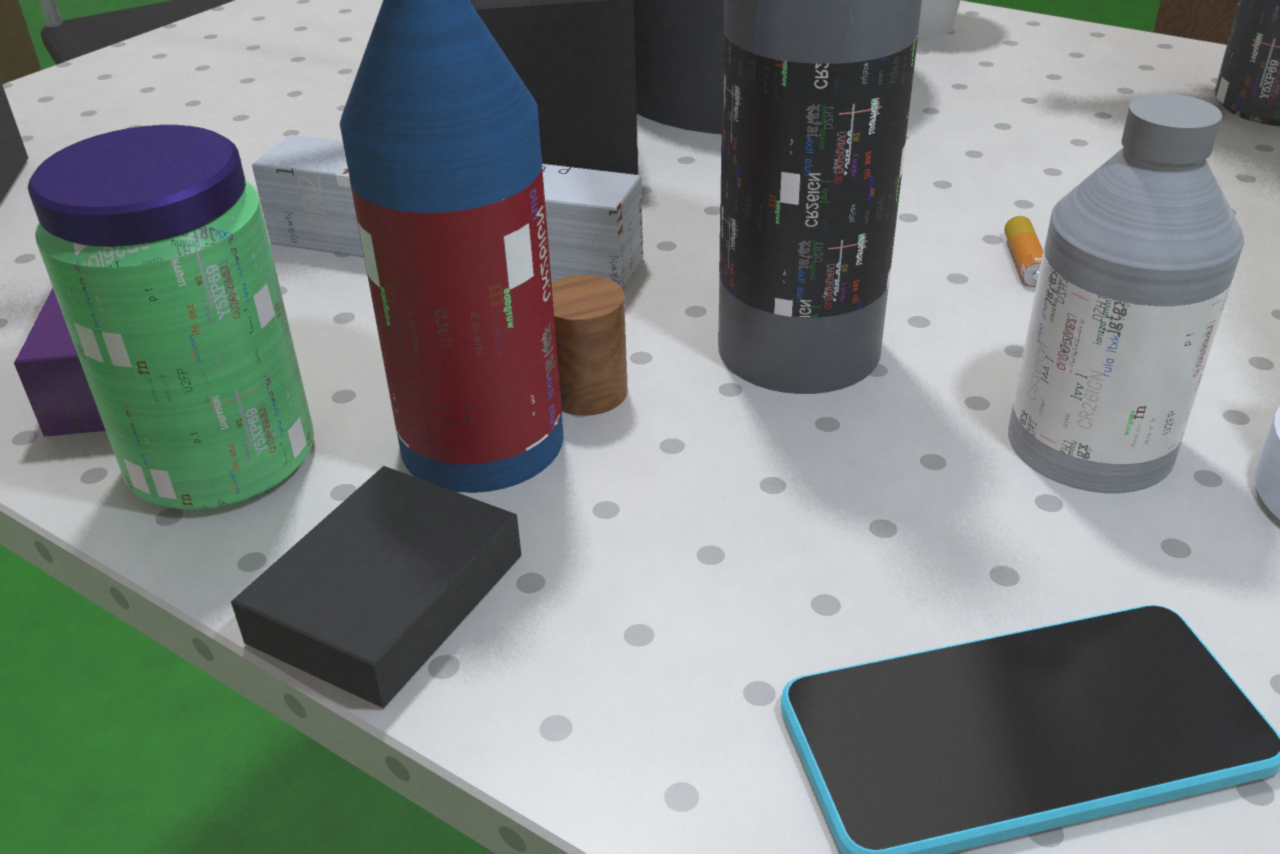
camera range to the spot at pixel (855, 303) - 511 millimeters
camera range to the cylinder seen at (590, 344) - 503 millimeters
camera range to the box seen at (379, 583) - 413 millimeters
